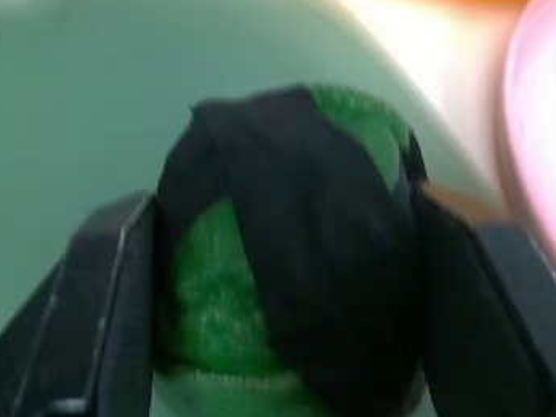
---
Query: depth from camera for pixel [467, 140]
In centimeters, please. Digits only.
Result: 20.1
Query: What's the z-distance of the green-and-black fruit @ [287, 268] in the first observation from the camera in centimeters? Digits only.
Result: 8.4
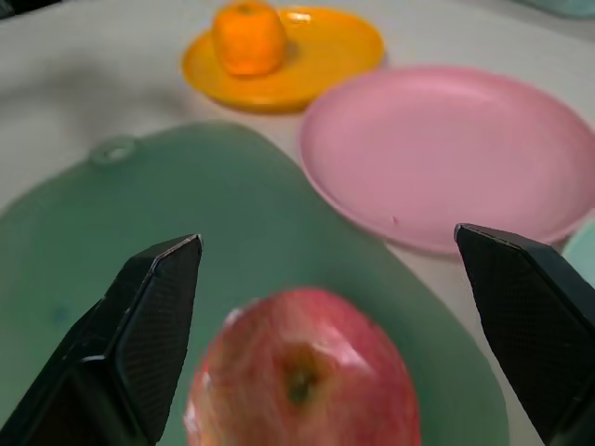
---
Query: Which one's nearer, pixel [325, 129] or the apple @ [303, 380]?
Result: apple @ [303, 380]
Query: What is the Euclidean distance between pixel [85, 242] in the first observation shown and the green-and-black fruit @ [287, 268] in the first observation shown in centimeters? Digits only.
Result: 2.6
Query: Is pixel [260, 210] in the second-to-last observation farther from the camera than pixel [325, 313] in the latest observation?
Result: nope
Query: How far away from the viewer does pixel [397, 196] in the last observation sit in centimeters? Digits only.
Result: 24.6
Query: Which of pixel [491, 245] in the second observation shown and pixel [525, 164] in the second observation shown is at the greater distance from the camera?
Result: pixel [525, 164] in the second observation shown
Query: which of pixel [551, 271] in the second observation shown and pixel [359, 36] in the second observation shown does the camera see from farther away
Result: pixel [359, 36] in the second observation shown
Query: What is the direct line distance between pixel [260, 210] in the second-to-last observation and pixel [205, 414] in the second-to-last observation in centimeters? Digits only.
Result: 2.9
